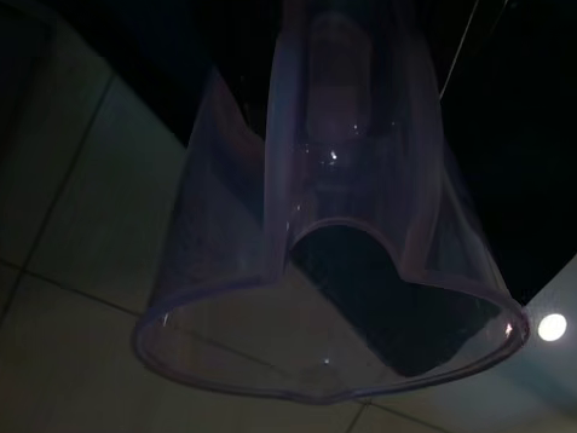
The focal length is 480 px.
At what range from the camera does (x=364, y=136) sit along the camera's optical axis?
0.080 m

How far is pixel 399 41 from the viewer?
2.99 inches

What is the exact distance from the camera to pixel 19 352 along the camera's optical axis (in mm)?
824

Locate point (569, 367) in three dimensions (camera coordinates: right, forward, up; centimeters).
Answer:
(56.1, 96.1, -30.1)

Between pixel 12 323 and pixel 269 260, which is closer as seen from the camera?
pixel 269 260

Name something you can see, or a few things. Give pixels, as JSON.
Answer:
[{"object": "clear purple-tinted jug", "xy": [325, 265]}]

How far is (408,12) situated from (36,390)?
955 mm

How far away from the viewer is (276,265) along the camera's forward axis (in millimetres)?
79

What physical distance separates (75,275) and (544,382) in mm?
909

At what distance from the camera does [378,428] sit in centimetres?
94.0

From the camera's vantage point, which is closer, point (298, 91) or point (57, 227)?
point (298, 91)

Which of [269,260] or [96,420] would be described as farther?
[96,420]

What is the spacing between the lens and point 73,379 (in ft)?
2.783

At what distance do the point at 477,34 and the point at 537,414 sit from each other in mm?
1116

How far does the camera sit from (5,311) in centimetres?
80.1

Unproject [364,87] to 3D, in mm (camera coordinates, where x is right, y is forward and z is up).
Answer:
(12, 78, 21)

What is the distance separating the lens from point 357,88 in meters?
0.078

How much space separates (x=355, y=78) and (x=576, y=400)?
1.152m
